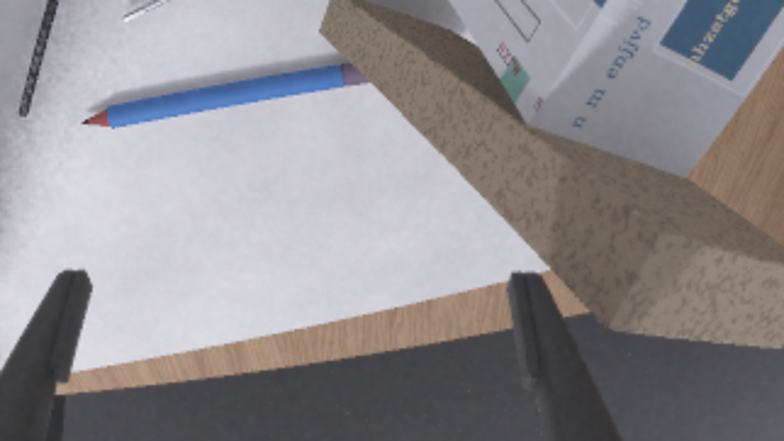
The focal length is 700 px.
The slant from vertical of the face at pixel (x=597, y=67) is 90°.
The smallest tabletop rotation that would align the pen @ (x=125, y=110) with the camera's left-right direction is 2°.
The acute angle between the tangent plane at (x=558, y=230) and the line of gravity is 0°.
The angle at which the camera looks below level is 45°.
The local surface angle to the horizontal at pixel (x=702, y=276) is 16°.
